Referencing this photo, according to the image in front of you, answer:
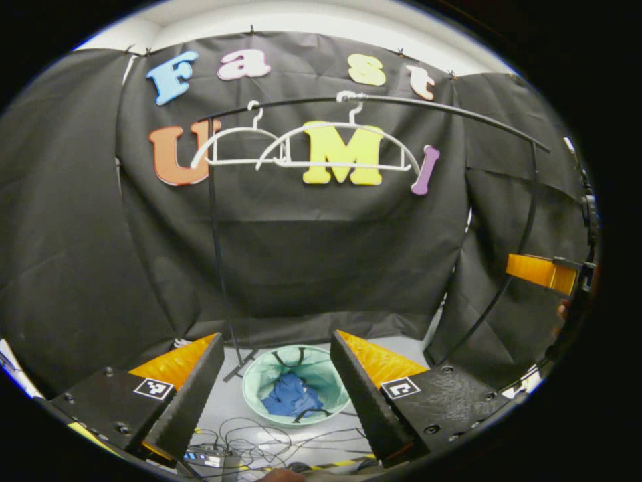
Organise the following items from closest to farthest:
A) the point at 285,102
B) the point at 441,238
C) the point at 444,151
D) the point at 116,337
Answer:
1. the point at 285,102
2. the point at 116,337
3. the point at 444,151
4. the point at 441,238

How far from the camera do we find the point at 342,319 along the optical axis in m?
1.148

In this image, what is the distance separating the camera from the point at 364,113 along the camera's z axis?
718mm

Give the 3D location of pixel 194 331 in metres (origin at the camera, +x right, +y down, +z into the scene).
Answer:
(-0.661, 0.562, 0.914)

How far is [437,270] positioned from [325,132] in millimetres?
936

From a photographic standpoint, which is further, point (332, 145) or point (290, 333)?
point (290, 333)

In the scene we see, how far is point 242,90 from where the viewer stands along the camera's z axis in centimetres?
57.6

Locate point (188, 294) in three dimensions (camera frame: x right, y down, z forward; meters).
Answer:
(-0.642, 0.304, 0.872)

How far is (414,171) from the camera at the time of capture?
853mm

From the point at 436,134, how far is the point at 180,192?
3.787 feet

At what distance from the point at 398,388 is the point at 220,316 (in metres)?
1.140

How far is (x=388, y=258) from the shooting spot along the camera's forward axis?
102.2 cm

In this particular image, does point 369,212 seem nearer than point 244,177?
No

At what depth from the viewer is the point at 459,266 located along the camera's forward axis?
0.988m

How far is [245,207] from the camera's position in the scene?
773mm

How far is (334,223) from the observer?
2.849 ft

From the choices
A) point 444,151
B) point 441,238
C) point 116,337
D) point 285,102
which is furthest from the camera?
point 441,238

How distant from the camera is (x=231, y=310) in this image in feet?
3.205

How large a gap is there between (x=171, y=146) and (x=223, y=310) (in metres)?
0.926

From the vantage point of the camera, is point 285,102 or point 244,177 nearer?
point 285,102

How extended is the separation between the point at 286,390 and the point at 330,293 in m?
0.565

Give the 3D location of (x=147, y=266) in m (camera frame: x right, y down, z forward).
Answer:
(-0.763, 0.129, 0.714)

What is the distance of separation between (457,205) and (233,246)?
3.516 feet
